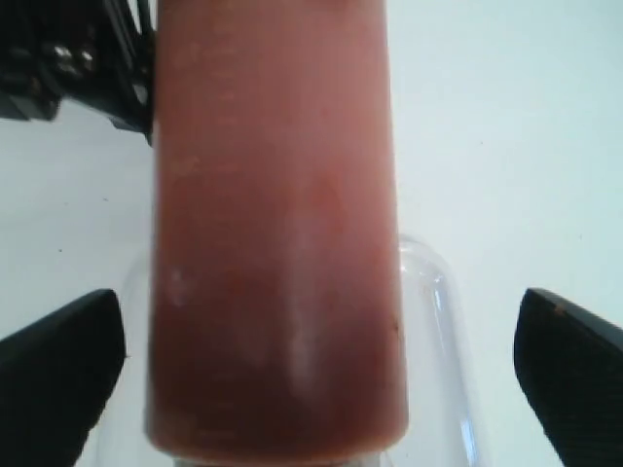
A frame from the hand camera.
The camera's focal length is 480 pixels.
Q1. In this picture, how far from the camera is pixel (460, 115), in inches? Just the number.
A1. 13.7

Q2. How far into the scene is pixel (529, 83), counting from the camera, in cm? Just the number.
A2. 36.1

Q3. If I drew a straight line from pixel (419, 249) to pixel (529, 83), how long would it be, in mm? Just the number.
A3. 165

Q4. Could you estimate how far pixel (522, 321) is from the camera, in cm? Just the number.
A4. 11.8

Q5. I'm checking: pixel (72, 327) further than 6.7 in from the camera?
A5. No

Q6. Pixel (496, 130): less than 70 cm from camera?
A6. Yes

